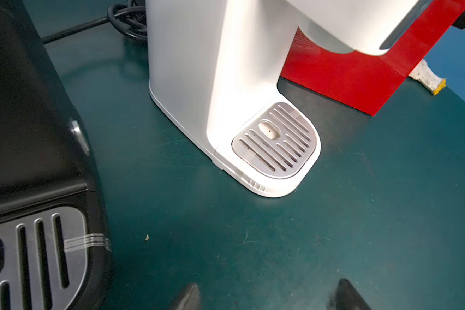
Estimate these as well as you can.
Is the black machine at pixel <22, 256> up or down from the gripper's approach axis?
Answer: Down.
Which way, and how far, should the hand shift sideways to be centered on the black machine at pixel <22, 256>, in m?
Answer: Left by 0.150 m.
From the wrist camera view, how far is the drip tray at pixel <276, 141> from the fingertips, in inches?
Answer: Around 6.1 in.
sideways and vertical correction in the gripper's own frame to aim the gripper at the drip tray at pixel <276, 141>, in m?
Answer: Right by 0.009 m, down by 0.026 m.
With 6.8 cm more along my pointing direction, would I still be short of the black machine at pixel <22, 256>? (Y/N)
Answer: N.
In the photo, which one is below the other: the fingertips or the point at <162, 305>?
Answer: The point at <162, 305>.
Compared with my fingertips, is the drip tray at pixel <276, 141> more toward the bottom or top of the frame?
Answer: Top.
